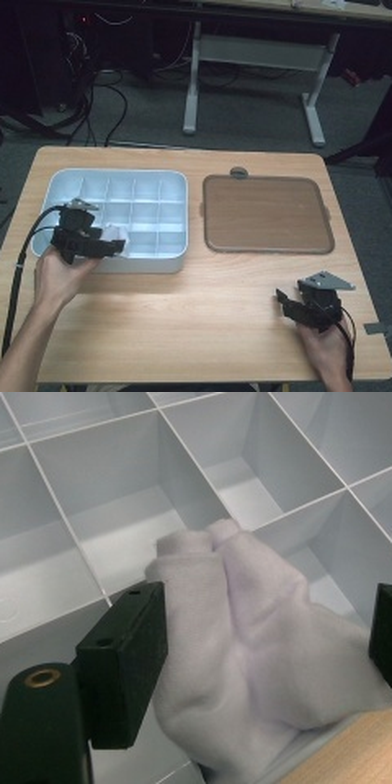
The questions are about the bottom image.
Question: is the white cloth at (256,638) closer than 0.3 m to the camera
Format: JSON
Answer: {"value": true}

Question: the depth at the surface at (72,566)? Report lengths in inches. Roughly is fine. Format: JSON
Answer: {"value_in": 10}

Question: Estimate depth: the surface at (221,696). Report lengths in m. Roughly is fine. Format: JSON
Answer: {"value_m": 0.11}

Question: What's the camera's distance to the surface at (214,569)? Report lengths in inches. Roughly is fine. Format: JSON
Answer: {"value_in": 5}

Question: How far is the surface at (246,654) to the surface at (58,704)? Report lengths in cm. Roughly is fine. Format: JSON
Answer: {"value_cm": 8}

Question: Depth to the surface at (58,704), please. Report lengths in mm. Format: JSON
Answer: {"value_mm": 62}

